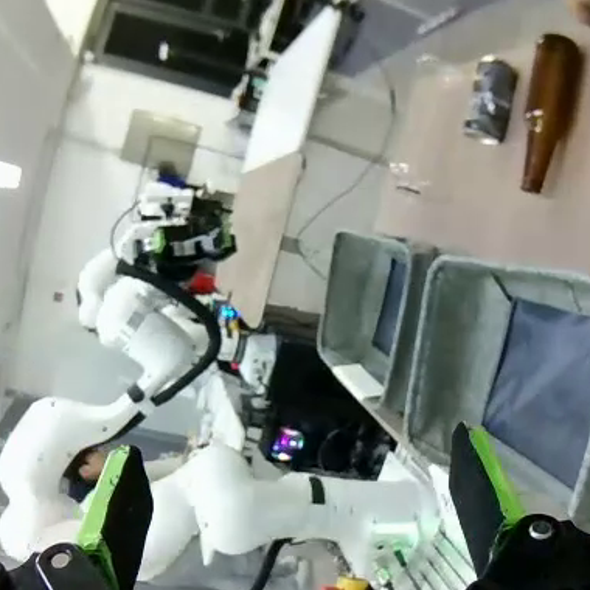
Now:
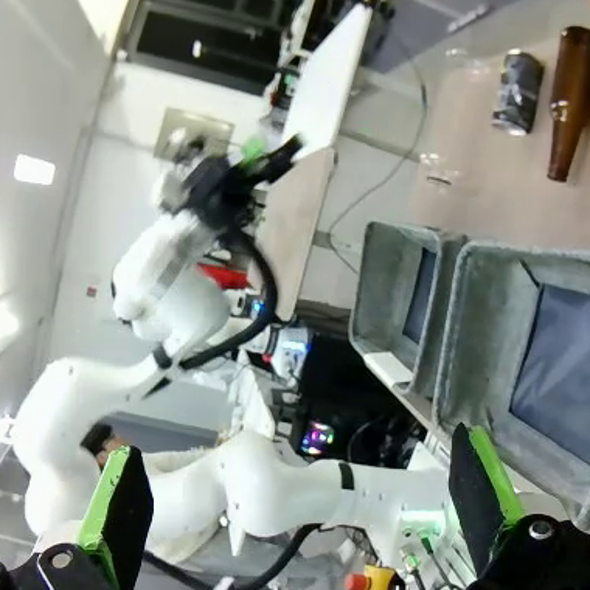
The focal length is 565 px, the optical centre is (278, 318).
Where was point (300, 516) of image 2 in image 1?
[271, 531]
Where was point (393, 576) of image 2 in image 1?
[367, 588]
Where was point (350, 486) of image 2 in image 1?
[320, 500]
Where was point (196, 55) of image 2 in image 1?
[163, 57]
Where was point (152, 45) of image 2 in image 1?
[120, 47]
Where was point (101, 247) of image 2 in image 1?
[68, 251]
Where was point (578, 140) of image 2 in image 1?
[553, 151]
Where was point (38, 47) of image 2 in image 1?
[5, 49]
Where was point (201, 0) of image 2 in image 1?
[169, 2]
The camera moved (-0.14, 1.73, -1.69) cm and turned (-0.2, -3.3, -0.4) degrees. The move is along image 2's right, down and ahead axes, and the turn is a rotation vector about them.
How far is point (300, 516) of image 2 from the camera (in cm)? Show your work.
Same point in image 1: (271, 531)
Lens distortion: too large to triangulate
Depth by eye ≈ 87.9 cm
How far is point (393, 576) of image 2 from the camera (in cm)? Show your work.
Same point in image 1: (367, 588)
Lens distortion: too large to triangulate
Depth by eye ≈ 100.1 cm
